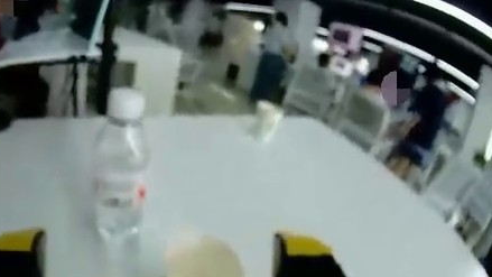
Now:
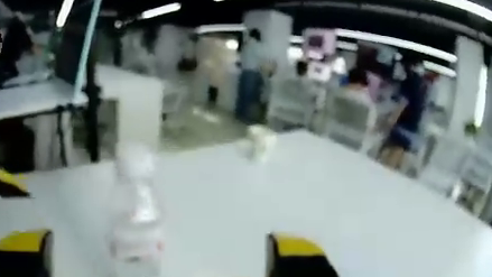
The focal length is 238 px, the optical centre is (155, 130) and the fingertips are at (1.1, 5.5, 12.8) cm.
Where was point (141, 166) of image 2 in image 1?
[129, 107]
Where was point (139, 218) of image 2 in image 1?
[122, 159]
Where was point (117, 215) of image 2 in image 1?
[101, 155]
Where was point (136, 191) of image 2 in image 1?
[122, 132]
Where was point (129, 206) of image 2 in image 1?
[114, 147]
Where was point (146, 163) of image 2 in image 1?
[135, 105]
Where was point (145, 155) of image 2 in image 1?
[135, 98]
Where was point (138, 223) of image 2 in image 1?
[121, 165]
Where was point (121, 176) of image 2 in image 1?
[109, 117]
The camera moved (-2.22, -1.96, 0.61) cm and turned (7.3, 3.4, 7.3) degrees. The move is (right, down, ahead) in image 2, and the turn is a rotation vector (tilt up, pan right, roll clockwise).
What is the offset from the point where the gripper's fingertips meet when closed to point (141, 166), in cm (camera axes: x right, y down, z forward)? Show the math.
Match in image 1: (129, 107)
Lens distortion: small
Corrected for the turn = (129, 107) rotated by (-7.3, -3.4, -7.3) degrees = (114, 142)
Parallax in x = 114 - 141 = -27 px
Pixels from centre = 114 - 155 = -41 px
Depth = (focal length * move right - pixels from centre * move ahead) / parallax = (238 * (-2.22) - (-41) * 0.61) / (-27) = (-528.36 - (-25.01)) / (-27) = -503.35 / (-27) = 18.6 cm
Right of the camera = (x - centre x) * depth / focal length = (141 - 155) * 18.6 / 238 = -1.1 cm
Down from the camera = (y - centre y) * depth / focal length = (166 - 130) * 18.6 / 238 = 2.8 cm
From the fingertips = (right, down, depth) - fingertips = (-1.1, 2.8, 18.6) - (1.1, 5.5, 12.8) = (-2.2, -2.7, 5.8) cm
Would the fingertips close on that exact spot? no
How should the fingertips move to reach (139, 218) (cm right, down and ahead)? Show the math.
Match in image 1: (122, 159)
Lens distortion: small
Corrected for the turn = (122, 159) rotated by (-7.3, -3.4, -7.3) degrees = (113, 196)
Parallax in x = 113 - 139 = -26 px
Pixels from centre = 113 - 155 = -42 px
Depth = (focal length * move right - pixels from centre * move ahead) / parallax = (238 * (-2.22) - (-42) * 0.61) / (-26) = (-528.36 - (-25.62)) / (-26) = -502.74 / (-26) = 19.3 cm
Right of the camera ≈ -1.4 cm
Down from the camera ≈ 7.5 cm
From the fingertips = (right, down, depth) - fingertips = (-1.4, 7.5, 19.3) - (1.1, 5.5, 12.8) = (-2.5, 2.0, 6.5) cm
Would the fingertips close on that exact spot? no
